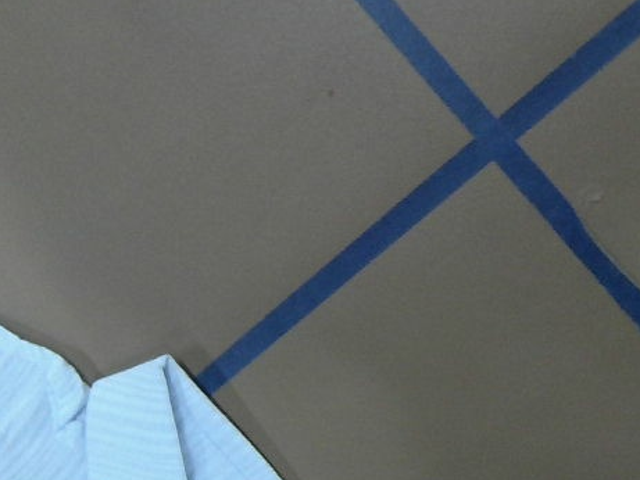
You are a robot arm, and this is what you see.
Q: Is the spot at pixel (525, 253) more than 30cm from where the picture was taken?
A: No.
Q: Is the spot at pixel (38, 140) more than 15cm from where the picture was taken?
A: Yes.
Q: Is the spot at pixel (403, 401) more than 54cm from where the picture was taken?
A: No.
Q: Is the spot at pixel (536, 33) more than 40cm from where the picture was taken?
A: No.
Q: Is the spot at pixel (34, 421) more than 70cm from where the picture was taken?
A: No.
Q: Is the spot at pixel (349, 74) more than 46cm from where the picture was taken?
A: No.
